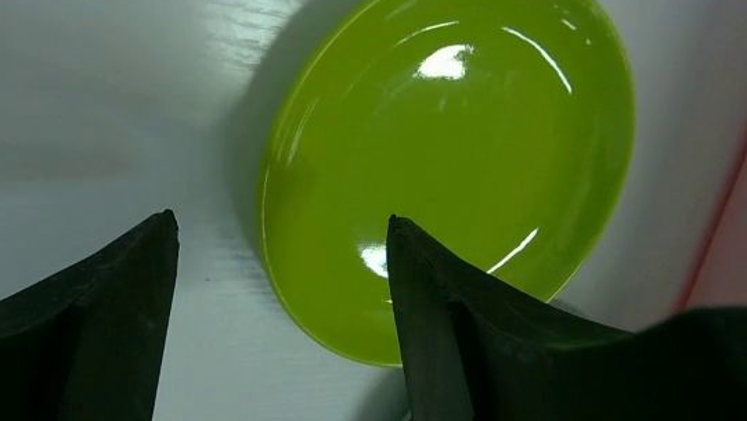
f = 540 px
> how far forward along the gripper's pointing direction is the lime green plate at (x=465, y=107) relative to the finger tips
Report lengths in cm. Just the number.
5.6
> Does the lime green plate lie left or right of the jaws?
right
